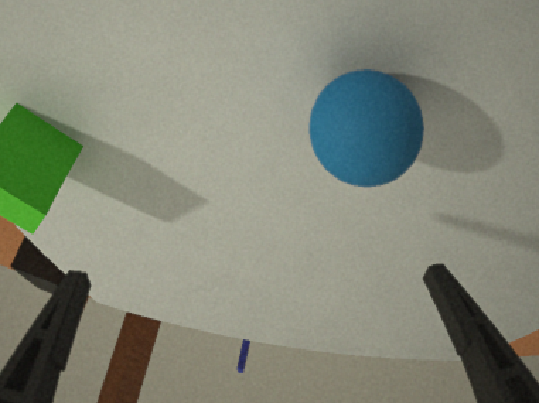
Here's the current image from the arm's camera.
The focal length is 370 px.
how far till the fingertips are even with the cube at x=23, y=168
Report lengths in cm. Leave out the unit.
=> 7.6
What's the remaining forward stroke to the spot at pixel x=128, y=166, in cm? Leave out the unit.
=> 10.5
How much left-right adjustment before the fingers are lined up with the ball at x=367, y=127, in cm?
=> right 2.9
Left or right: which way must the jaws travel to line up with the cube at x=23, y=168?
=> left
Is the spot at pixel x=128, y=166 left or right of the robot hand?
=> left
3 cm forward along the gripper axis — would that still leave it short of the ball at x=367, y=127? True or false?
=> False.
